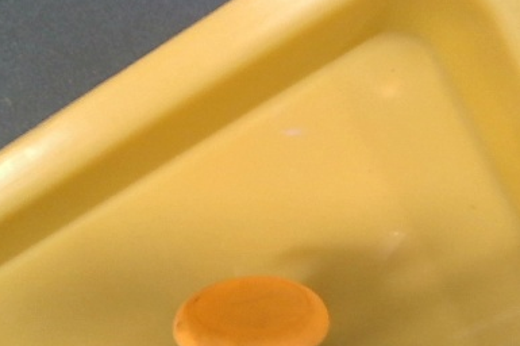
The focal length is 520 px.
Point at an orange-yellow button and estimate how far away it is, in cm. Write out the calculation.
Pixel: (247, 327)
Edge pixels: (174, 326), (327, 326)
Span in pixels = 327 − 174 = 153 px
Real span ≈ 3.7 cm
Depth = focal length × real span / span in pixels = 520 × 3.7 / 153 = 12.6 cm
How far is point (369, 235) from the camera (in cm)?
16.5
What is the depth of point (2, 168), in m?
0.134
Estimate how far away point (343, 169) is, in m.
0.160
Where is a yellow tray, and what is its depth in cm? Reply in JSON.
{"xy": [380, 131], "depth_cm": 15.8}
